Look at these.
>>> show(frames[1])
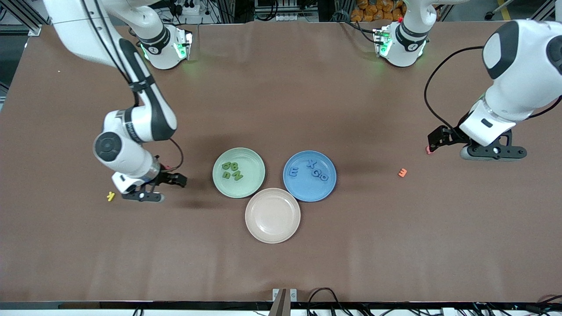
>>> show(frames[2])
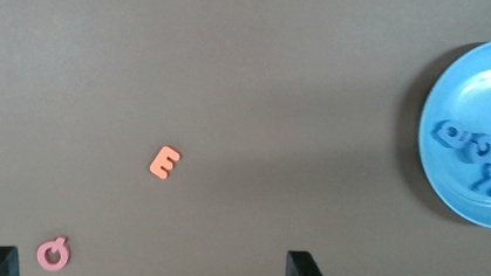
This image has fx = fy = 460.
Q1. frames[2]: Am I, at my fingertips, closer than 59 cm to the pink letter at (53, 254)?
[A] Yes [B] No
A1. A

